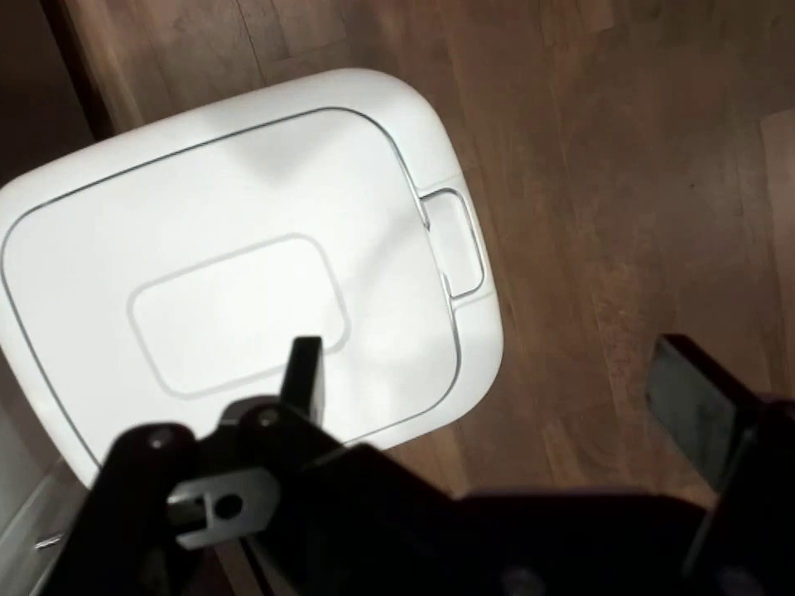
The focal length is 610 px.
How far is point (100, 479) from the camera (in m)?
0.10
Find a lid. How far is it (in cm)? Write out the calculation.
Location: (246, 245)
Edges: (41, 371), (429, 240)
Size in pixels = sqrt((429 - 41)^2 + (371 - 240)^2) = 410 px
Real size: about 31.5 cm
Distance = focal length * real size / size in pixels = 610 * 31.5 / 410 = 46.9 cm
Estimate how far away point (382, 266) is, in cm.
48.7
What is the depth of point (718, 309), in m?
1.18
